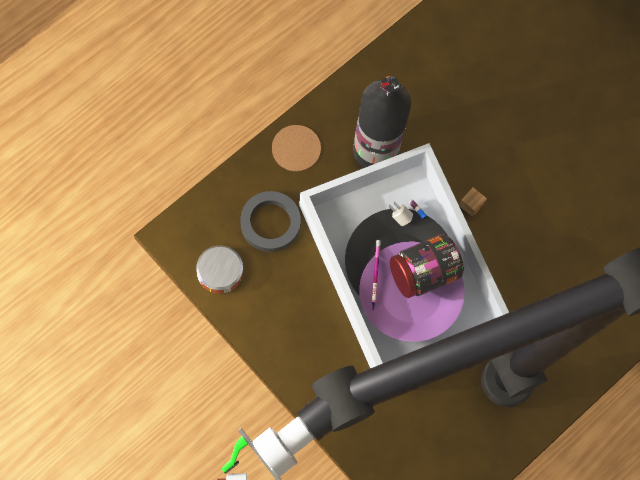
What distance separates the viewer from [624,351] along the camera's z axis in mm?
2459

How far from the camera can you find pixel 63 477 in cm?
297.7

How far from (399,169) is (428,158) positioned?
6.7 cm

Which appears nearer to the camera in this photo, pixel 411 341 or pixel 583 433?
pixel 411 341

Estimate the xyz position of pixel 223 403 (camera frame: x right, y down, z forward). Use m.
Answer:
(-0.220, 0.372, 3.039)

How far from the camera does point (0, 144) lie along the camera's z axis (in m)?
3.20

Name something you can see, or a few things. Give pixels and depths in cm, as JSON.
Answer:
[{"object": "pen", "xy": [375, 273], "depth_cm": 243.9}, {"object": "jar", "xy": [427, 266], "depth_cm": 235.6}]

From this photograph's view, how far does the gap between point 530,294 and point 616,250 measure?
0.19 m

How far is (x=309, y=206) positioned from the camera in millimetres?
2440

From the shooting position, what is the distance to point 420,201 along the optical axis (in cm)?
252.7

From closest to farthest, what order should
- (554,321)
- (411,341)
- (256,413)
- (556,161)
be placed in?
(554,321)
(411,341)
(556,161)
(256,413)

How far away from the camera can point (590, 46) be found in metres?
2.64

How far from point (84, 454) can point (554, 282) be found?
1.16 m

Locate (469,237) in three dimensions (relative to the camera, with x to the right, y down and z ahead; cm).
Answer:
(27.3, -0.5, 243.4)

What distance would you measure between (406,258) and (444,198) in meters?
0.18

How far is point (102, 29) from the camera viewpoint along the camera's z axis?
3.30 meters

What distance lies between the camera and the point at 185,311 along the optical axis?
309.9 centimetres

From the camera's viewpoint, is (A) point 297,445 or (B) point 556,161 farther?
(B) point 556,161
